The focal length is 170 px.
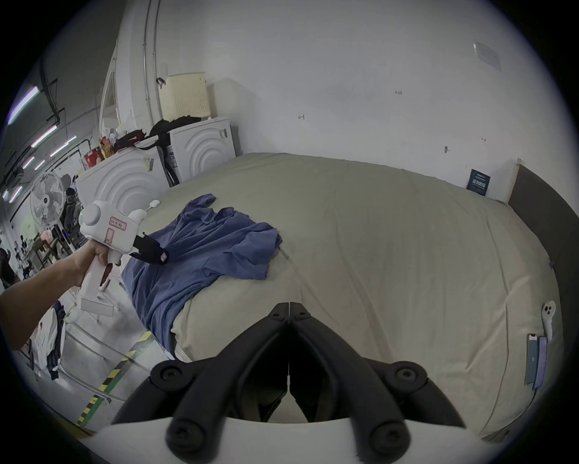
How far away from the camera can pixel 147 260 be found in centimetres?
28.2

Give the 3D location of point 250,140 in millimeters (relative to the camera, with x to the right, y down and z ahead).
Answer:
(-341, -805, 1342)

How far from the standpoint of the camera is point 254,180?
2.412 ft

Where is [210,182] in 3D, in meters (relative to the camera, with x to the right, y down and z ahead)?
(-0.404, -0.257, 0.794)

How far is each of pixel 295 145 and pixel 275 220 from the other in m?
0.951

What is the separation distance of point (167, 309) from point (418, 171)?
132.0cm

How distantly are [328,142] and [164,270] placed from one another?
1.159 metres

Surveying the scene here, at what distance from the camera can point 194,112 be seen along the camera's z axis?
1.063 m

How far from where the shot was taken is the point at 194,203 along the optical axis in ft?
1.836

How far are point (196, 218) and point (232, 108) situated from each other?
130.9 centimetres

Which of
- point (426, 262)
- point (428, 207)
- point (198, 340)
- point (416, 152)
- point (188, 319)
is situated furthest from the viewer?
point (416, 152)

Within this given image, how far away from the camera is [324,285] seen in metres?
0.297

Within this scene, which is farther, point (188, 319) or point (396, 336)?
point (188, 319)

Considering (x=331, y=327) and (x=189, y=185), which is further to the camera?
(x=189, y=185)

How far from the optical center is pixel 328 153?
110.3 cm

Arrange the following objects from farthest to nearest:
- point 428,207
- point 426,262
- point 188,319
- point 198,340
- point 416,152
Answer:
point 416,152
point 428,207
point 426,262
point 188,319
point 198,340

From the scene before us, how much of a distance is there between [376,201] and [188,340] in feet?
2.028

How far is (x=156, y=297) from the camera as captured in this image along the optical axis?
27.6 centimetres

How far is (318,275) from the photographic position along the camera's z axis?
12.42 inches

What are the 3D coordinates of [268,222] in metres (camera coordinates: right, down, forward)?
(-0.057, -0.027, 0.463)

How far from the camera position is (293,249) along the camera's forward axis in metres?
0.375

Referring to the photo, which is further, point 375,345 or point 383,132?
point 383,132

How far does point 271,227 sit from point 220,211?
17.5cm
